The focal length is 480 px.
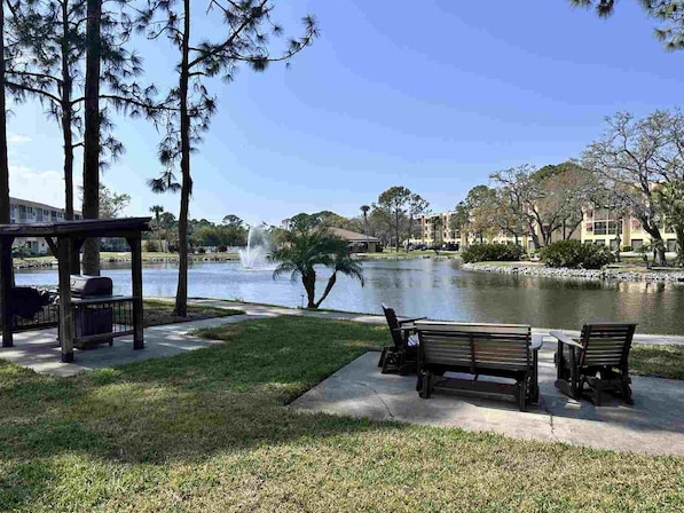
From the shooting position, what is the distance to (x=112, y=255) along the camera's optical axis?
6538 centimetres

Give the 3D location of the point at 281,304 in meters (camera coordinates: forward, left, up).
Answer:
(16.47, 2.09, -1.64)

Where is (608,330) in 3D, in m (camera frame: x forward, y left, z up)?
(4.28, -2.35, -0.65)

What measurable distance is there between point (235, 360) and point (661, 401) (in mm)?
4492

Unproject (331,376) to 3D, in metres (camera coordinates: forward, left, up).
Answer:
(5.21, 0.11, -1.30)

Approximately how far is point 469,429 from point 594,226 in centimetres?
7257

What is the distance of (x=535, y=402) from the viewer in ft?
14.2

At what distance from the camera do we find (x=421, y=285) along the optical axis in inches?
961

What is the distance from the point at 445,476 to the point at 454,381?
162 cm

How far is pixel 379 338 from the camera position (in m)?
7.60

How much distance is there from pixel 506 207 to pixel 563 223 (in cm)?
572

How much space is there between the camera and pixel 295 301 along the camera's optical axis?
17185 mm

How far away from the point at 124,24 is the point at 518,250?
47.1 meters

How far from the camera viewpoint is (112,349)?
262 inches

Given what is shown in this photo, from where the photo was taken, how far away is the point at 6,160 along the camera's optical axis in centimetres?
930

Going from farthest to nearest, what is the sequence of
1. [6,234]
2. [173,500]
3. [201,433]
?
[6,234] → [201,433] → [173,500]

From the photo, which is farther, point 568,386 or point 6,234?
point 6,234

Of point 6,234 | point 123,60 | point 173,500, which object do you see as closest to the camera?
point 173,500

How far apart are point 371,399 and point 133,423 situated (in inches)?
80.3

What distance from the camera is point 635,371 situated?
5.40 metres

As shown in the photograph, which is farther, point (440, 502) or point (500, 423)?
point (500, 423)

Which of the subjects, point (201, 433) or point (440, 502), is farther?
point (201, 433)

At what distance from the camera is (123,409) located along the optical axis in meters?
4.08
